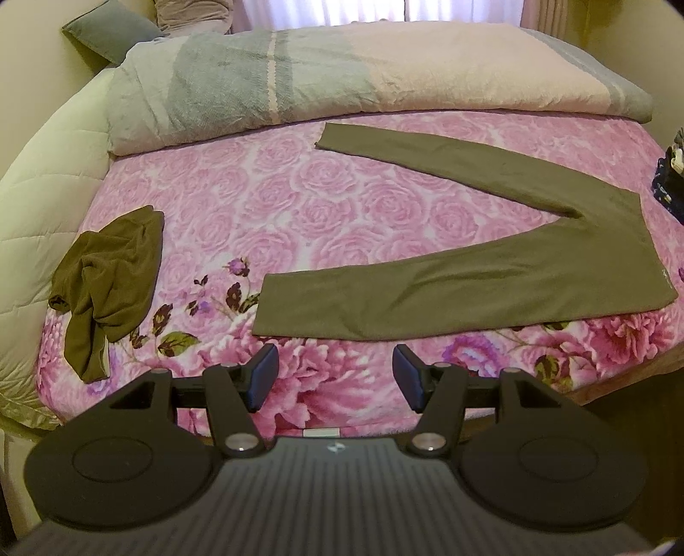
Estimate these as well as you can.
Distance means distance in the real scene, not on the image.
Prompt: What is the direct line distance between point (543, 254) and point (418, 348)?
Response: Approx. 0.290m

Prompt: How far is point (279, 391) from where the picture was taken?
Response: Approx. 0.420m

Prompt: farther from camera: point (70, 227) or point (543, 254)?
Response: Point (70, 227)

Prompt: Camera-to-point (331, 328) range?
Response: Approx. 0.460m

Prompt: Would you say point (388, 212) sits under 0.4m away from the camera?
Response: No

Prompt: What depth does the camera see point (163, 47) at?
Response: Approx. 0.763m

